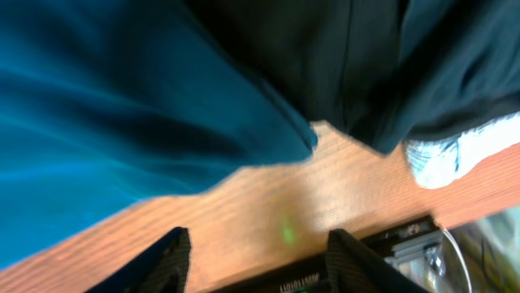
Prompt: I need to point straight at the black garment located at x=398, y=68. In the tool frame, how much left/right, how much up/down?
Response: Move 0.062 metres right and 0.054 metres up.

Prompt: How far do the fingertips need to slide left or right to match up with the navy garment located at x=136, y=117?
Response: Estimate: 0.060 metres left.

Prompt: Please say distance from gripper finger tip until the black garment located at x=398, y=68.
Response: Approximately 0.095 metres.

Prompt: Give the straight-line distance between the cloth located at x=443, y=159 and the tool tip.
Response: It measures 0.141 metres.

